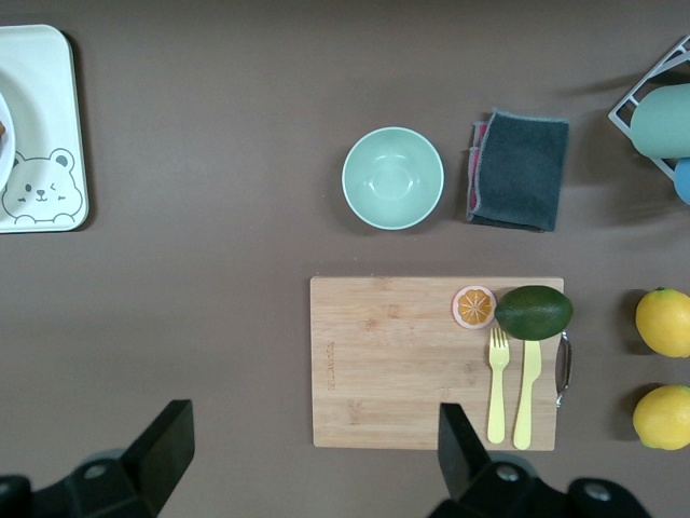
Which ways, and how much each, should the gripper shift so its fingertips land on the blue bowl seen at (394, 167)? Round it. Answer in a sentence.

Go 3 inches to the right, 5 inches up and 15 inches forward.

gripper has to go left to reach the cutting board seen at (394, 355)?

no

In the direction the gripper is pointing, how far off is the cutting board? Round it. Tell me briefly.

Looks like 15 inches.

